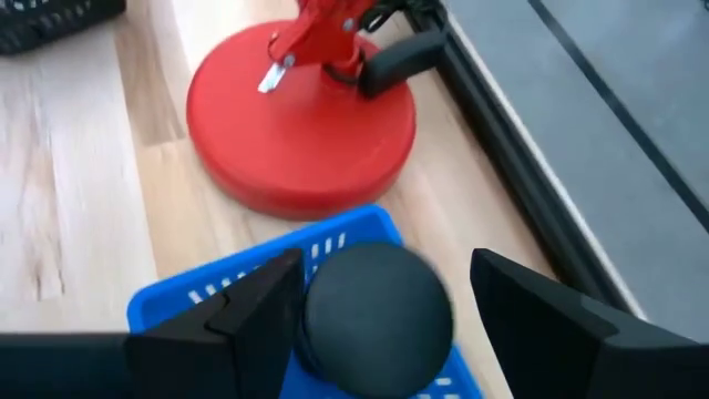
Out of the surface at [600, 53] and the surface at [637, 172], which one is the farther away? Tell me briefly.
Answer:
The farther one is the surface at [600, 53].
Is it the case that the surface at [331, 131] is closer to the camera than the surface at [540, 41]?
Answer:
Yes.
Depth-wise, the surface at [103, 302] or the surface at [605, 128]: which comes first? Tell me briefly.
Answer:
The surface at [103, 302], by the look of it.
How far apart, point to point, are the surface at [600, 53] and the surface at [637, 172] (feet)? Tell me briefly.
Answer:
approx 1.9 feet
